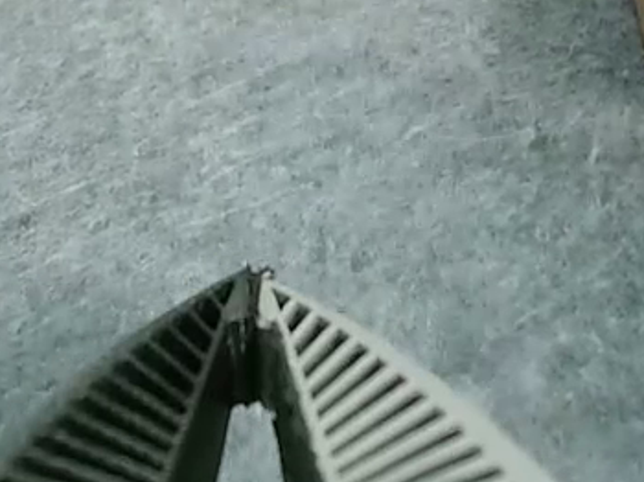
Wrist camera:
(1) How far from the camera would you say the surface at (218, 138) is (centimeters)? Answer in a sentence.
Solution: From the lens, the surface at (218, 138) is about 21.3cm away.
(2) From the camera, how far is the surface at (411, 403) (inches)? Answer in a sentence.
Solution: The estimated depth of the surface at (411, 403) from the camera is 3.9in.
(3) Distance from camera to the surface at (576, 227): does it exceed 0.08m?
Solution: yes
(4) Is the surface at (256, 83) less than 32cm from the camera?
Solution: yes
